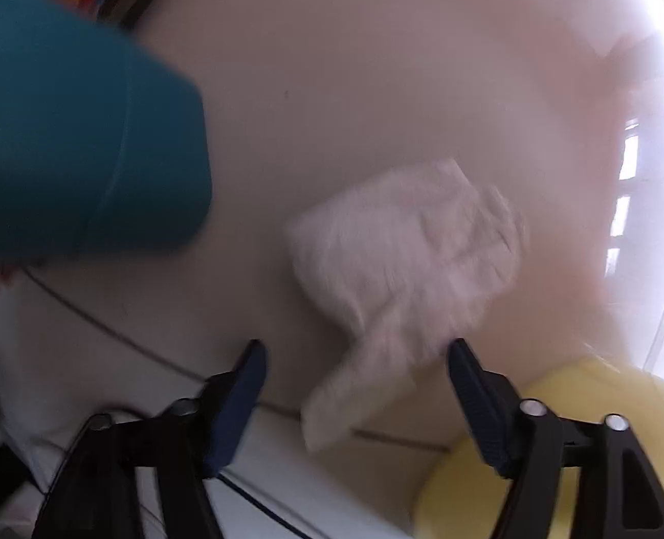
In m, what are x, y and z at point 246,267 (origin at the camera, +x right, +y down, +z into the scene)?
(-0.033, -0.001, 0.118)

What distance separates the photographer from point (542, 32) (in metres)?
0.098

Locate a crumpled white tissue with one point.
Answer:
(403, 257)

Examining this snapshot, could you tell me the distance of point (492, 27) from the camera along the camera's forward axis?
100mm

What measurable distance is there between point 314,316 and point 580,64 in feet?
0.599

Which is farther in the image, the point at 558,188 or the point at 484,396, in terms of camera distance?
the point at 558,188

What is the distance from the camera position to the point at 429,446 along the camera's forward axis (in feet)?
0.408

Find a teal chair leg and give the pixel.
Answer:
[77, 156]

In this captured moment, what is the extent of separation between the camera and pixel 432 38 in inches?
4.12

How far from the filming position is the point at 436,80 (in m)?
0.107

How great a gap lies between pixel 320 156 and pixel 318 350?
74 mm

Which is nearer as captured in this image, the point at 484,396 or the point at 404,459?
the point at 484,396

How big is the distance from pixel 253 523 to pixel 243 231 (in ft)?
0.559

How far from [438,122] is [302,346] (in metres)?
0.103

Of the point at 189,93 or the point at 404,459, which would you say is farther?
the point at 404,459

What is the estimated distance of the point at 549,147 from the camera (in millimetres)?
105

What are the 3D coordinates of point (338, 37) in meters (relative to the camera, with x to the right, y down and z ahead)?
(0.001, -0.099, 0.108)

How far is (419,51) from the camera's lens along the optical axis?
106 mm

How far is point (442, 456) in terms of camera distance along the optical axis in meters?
0.125
